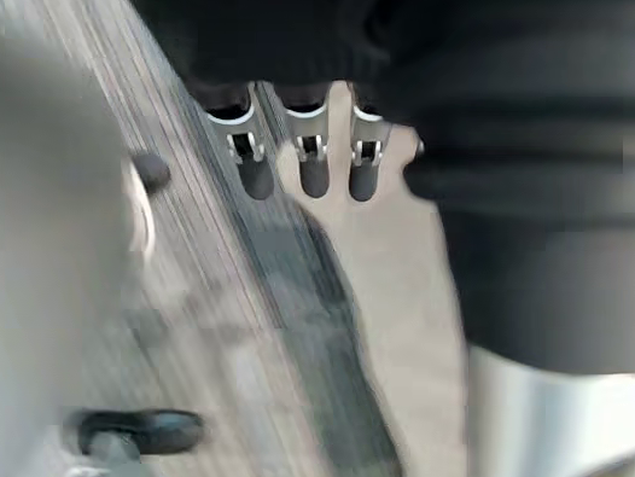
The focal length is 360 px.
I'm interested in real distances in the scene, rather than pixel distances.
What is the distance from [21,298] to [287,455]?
2.164 feet

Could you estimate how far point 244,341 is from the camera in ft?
2.069

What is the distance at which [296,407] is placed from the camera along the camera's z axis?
65.5 centimetres

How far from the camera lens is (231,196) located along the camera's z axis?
0.598 m

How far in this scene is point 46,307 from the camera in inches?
5.38

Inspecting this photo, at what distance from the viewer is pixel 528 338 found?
0.060 m

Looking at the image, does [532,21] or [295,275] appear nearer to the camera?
[532,21]

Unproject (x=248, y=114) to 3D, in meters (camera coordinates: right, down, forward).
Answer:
(-0.026, -0.046, 0.136)

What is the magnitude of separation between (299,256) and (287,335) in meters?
0.141

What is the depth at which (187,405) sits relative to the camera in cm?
63.1

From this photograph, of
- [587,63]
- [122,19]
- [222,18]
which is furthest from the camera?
[122,19]

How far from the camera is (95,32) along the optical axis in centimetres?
54.3

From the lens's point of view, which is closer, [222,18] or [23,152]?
[222,18]

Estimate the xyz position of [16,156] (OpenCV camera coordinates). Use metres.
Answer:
(-0.102, -0.028, 0.126)

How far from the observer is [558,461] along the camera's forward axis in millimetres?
62

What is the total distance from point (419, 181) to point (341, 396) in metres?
0.669

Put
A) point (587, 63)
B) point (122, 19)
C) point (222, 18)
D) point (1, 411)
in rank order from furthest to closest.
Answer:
point (122, 19) → point (1, 411) → point (222, 18) → point (587, 63)

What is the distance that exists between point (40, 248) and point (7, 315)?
0.085ft

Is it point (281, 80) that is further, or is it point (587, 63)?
point (281, 80)

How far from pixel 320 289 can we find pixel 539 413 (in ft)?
1.883

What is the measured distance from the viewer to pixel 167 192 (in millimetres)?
587

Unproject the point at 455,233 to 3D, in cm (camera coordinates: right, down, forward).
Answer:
(2.5, -0.1, 6.5)

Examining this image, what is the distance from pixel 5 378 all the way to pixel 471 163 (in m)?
0.151
